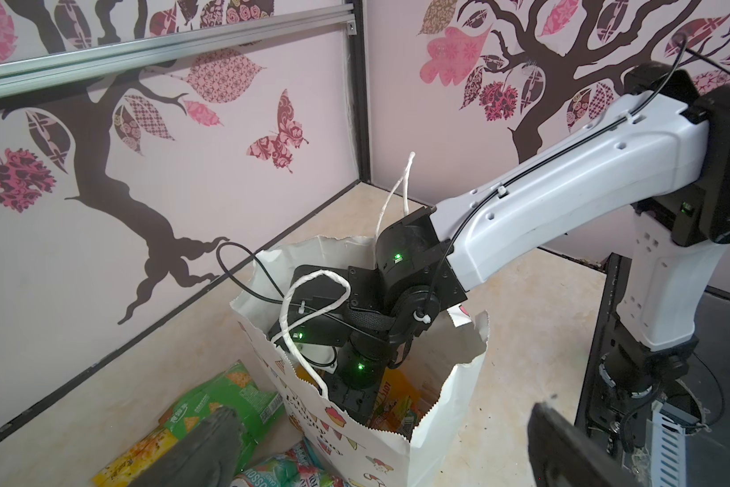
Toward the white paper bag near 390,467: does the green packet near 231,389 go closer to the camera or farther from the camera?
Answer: Closer
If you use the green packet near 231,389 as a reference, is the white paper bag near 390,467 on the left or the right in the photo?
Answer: Right
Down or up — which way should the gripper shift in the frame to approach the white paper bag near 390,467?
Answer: Down
